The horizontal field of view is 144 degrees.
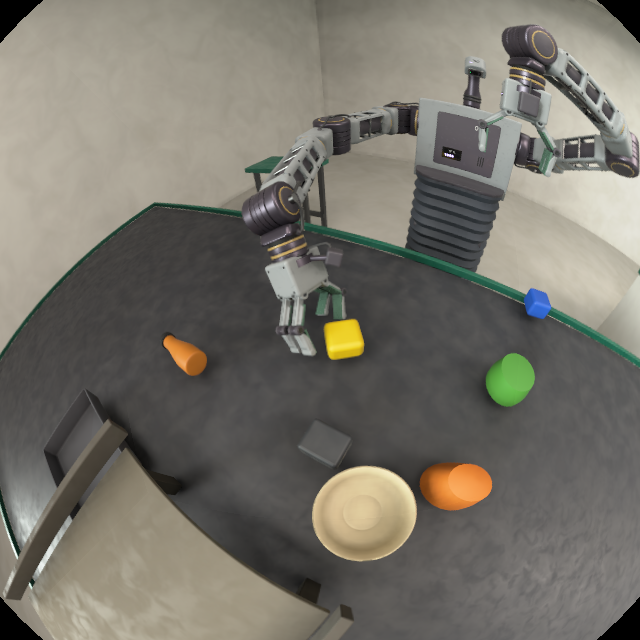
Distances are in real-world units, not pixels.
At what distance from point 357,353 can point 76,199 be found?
2739 mm

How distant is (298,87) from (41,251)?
14.167 ft

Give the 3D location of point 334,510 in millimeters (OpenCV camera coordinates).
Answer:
(19, 244, 264)

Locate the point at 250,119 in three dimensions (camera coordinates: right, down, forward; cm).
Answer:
(-96.7, -279.0, 268.9)

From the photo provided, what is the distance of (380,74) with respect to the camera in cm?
283.5

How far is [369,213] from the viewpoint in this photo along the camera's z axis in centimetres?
253.9

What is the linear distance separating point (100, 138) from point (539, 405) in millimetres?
3202

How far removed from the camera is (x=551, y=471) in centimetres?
25.4

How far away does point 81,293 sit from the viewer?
2.215 ft

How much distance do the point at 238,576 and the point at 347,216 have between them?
107.90 inches

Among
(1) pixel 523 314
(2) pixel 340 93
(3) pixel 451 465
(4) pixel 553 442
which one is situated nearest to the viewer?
(3) pixel 451 465

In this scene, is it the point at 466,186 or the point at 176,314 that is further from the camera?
the point at 466,186

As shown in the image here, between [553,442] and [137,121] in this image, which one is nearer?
[553,442]

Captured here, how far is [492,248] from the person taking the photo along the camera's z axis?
2081 mm

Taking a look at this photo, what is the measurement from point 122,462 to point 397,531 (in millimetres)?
352

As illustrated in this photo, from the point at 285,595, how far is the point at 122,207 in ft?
9.74

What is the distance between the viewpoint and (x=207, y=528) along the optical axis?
26.6 centimetres

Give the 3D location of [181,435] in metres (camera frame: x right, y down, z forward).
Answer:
(-0.240, 0.200, 0.365)

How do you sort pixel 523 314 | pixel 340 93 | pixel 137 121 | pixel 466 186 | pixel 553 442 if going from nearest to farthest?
pixel 553 442
pixel 523 314
pixel 466 186
pixel 137 121
pixel 340 93

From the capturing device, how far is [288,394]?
1.346 ft

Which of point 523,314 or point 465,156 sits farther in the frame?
point 465,156

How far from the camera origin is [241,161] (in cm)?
296.0

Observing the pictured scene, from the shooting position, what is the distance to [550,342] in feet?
1.37
